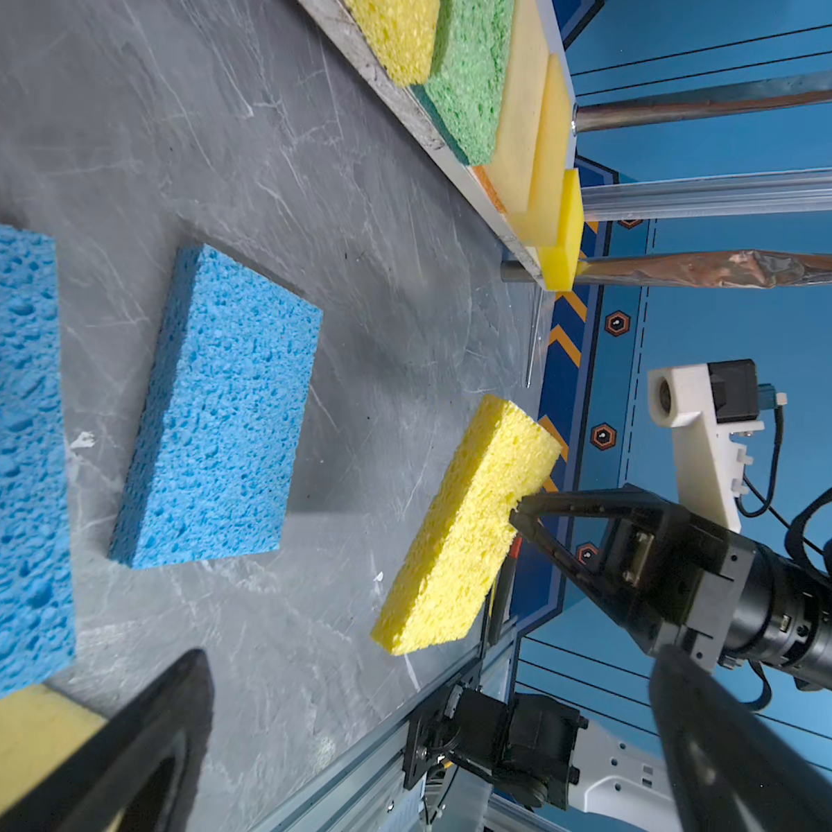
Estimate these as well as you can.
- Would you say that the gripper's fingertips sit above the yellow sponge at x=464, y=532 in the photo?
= no
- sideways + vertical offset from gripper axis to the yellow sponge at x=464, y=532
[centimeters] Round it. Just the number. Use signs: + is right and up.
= 2, -7
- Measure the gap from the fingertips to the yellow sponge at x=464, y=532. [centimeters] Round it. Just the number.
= 14
